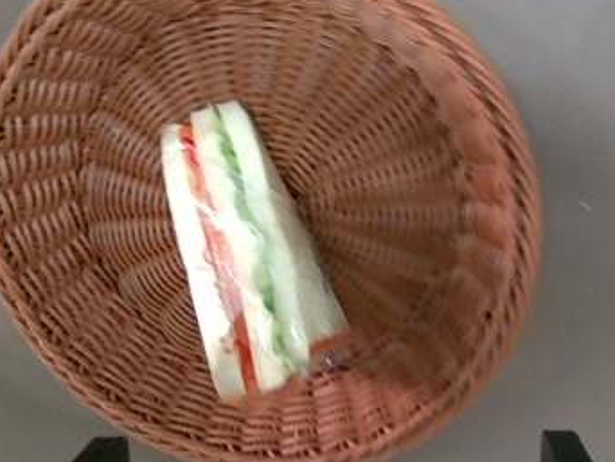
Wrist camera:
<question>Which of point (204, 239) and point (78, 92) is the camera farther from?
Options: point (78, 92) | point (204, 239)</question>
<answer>point (78, 92)</answer>
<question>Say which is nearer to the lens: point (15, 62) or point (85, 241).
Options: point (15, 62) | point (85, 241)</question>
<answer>point (15, 62)</answer>
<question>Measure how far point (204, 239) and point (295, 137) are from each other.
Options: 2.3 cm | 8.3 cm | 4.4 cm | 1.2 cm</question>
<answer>8.3 cm</answer>
